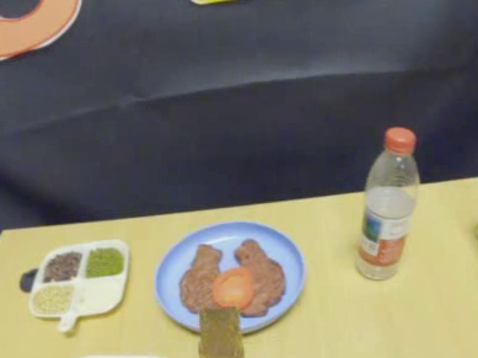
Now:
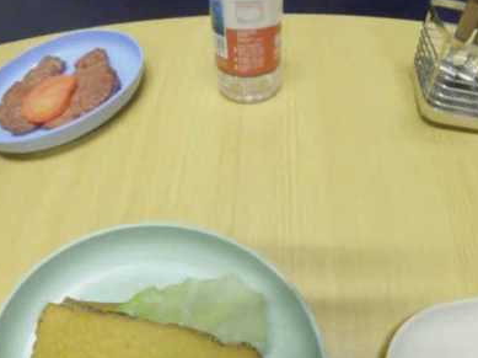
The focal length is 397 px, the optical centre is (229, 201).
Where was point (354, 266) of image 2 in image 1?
out of view
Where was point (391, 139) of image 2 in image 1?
[475, 288]
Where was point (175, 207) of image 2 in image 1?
out of view
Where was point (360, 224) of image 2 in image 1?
[473, 349]
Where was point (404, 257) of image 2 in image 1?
out of view
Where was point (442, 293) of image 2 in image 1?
out of view
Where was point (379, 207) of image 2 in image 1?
out of view
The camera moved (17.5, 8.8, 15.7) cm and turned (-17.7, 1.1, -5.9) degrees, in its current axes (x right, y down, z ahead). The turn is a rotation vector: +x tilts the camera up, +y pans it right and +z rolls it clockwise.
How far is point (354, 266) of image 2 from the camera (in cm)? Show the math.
Same point in image 1: out of view, so can't triangulate
Estimated depth ~ 25.2 cm
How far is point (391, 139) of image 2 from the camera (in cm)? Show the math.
Same point in image 1: (475, 288)
Lens distortion: too large to triangulate
Estimated depth ~ 32.7 cm
